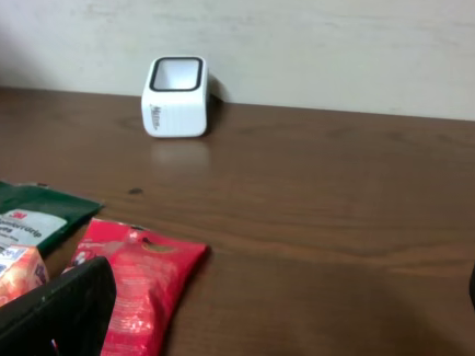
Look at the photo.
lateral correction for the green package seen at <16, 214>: 26 centimeters to the left
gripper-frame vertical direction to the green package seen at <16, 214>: down
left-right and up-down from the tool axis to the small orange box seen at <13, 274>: 18 centimeters to the left and 10 centimeters down
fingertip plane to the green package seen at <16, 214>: 21 centimeters
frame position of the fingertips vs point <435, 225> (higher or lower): lower
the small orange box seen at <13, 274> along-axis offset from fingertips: 11 centimeters
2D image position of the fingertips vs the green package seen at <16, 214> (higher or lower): lower
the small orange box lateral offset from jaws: 18 centimeters to the left
